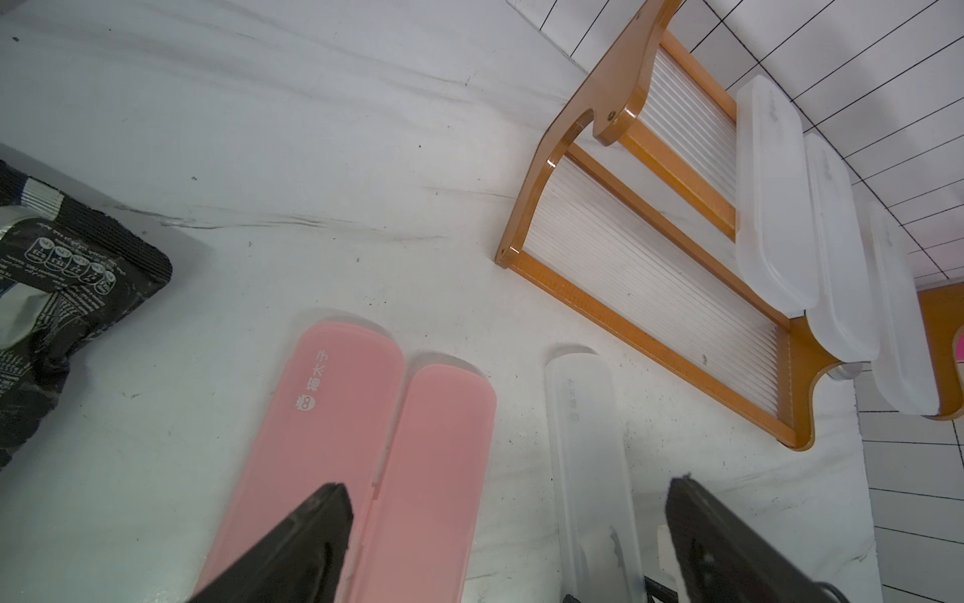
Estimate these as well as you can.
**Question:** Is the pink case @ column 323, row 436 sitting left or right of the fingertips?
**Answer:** left

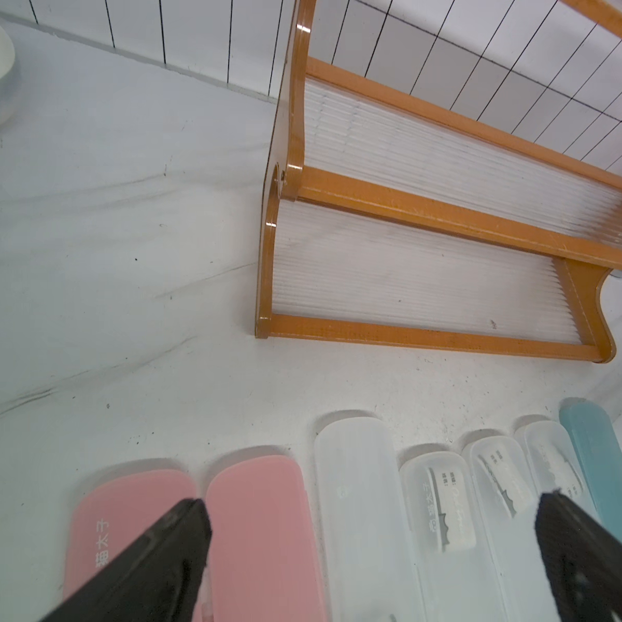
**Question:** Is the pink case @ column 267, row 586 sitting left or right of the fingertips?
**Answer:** left

